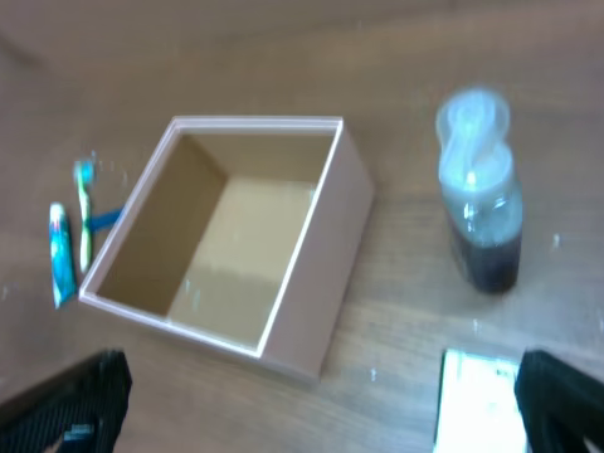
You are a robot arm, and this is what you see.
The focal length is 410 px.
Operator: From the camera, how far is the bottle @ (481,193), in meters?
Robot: roughly 0.220 meters
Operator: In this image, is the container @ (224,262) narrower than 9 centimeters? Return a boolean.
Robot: false
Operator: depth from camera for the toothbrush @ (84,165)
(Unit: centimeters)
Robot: roughly 60.8 centimeters
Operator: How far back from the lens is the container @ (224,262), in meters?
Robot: roughly 0.425 meters
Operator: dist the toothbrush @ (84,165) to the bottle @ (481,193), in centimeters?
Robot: roughly 58.8 centimeters
